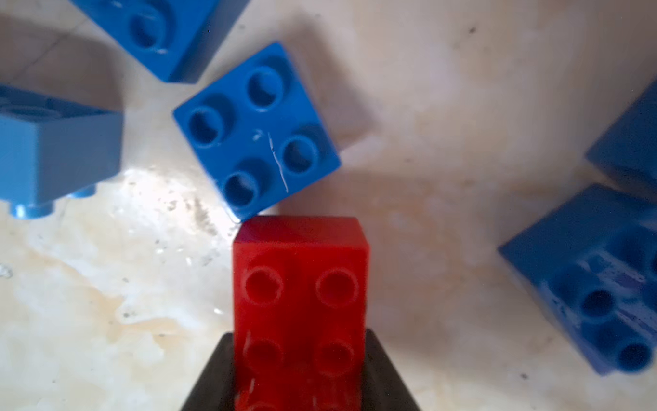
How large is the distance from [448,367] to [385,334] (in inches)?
0.93

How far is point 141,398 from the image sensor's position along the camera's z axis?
12.3 cm

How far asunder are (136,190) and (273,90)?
0.06 meters

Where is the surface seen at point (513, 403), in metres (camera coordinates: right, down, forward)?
(0.061, 0.061, 0.123)

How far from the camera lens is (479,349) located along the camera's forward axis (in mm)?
117

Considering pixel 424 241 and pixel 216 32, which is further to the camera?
pixel 424 241

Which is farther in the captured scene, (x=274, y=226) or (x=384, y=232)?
(x=384, y=232)

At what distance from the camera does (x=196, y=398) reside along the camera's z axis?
0.07 meters

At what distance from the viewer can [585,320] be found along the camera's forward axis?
0.09 metres

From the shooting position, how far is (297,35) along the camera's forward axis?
8.9 cm

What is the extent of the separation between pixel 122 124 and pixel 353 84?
0.238 feet

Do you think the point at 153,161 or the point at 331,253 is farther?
the point at 153,161

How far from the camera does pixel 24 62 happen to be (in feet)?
0.29

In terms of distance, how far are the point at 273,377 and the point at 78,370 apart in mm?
94

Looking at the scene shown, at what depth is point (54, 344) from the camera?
0.12 m

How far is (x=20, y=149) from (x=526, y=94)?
5.07 inches

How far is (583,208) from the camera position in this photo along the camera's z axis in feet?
0.32

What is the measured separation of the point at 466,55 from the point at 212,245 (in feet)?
0.31

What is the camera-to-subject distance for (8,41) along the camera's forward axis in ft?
0.28

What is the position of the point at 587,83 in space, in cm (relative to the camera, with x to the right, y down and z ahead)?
(7.0, -3.1, 9.4)

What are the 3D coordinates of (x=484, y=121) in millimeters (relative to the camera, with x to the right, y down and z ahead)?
(44, -23, 97)
